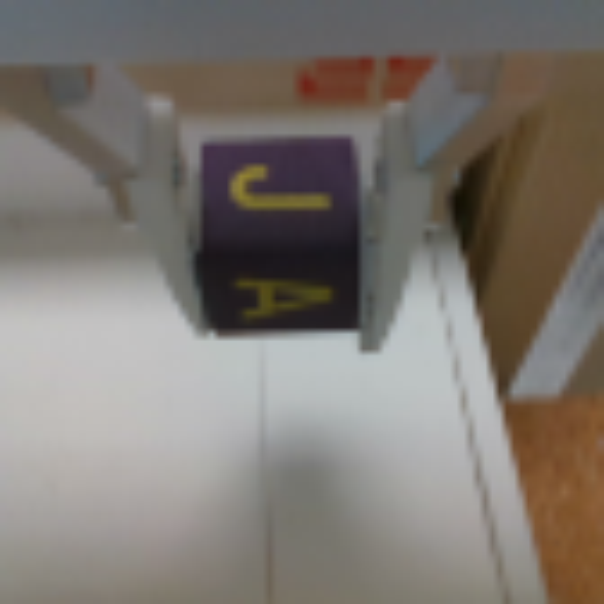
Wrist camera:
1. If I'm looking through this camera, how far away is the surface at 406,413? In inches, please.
10.6 in.
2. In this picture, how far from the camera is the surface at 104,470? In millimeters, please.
Close to 251 mm.
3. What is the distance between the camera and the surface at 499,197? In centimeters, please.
The surface at 499,197 sits about 30.3 cm away.
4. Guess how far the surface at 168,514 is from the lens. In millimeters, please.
I'd estimate 243 mm.
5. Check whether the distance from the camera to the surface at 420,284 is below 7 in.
Nope.
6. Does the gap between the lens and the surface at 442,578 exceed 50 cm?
Nope.
